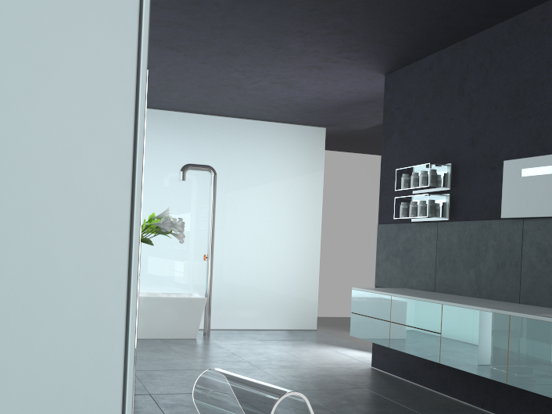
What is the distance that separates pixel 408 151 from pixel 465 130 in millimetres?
1160

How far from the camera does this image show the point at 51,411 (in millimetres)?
1493

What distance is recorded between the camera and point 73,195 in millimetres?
1530

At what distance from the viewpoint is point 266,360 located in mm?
9055

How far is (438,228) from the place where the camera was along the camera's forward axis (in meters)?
7.63

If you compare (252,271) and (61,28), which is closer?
(61,28)

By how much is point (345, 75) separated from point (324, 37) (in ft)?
5.33

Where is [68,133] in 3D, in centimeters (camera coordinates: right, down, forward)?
(-45, -16, 153)

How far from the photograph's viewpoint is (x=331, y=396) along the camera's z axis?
22.9ft

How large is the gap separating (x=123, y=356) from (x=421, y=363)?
6699 mm

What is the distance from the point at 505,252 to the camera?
6.51 metres

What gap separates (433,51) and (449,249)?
2.27 m

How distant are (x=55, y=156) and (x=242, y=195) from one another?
35.8 feet

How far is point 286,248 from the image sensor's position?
12655 mm

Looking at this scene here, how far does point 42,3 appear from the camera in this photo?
153 cm

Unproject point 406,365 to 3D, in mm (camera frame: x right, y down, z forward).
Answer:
(1538, 1878, 8081)

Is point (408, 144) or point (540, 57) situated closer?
point (540, 57)

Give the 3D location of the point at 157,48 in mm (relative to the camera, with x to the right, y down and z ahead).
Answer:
(-1395, -1867, 8312)

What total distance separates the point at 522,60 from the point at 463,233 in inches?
70.4

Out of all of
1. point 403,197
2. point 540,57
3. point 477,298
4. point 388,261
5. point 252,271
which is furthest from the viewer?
point 252,271

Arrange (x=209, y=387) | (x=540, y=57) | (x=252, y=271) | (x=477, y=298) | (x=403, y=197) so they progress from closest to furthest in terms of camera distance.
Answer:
(x=209, y=387) < (x=540, y=57) < (x=477, y=298) < (x=403, y=197) < (x=252, y=271)

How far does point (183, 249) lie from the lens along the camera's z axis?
12026 millimetres

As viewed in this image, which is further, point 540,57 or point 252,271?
point 252,271
